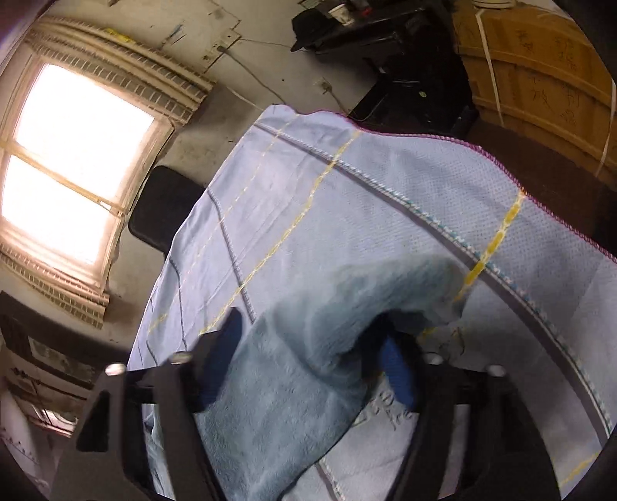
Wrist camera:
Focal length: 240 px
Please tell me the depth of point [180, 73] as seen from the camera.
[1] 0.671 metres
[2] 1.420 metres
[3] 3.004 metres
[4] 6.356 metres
1
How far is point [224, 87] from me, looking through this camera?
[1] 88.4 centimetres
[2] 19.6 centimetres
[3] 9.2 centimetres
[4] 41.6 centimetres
1
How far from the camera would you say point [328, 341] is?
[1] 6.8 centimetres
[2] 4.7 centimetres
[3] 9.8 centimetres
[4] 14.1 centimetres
3
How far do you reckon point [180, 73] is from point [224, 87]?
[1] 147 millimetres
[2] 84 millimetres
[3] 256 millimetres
3
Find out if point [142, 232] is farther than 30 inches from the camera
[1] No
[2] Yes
2
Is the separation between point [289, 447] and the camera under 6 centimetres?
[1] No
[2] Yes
1
